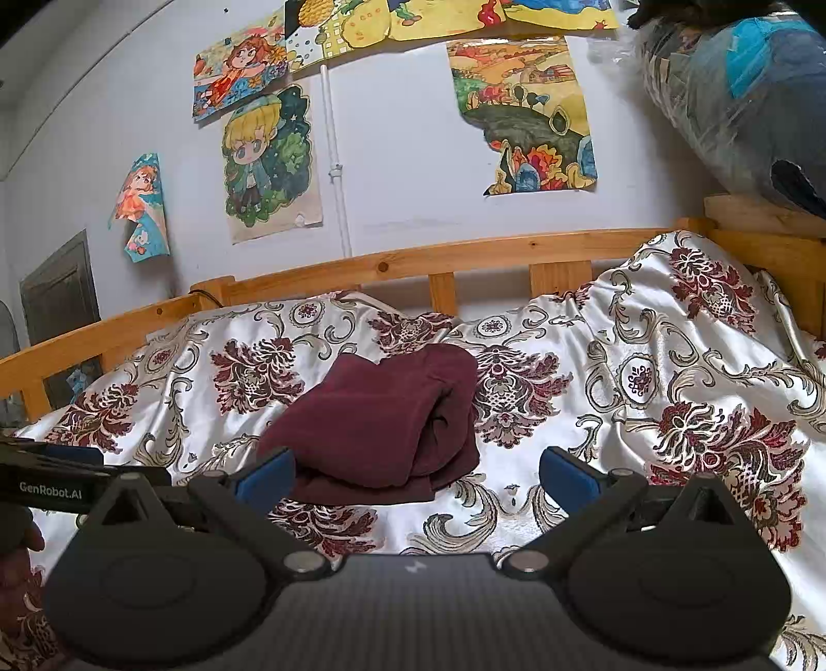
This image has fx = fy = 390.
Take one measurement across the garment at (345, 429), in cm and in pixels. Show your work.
True size ~ 21.4 cm
Edges: (262, 436), (473, 419)
Size in pixels = sqrt((473 - 262)**2 + (436 - 419)**2) = 212 px
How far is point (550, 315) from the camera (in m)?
0.60
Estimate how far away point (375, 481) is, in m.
0.33
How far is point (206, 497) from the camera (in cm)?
7.4
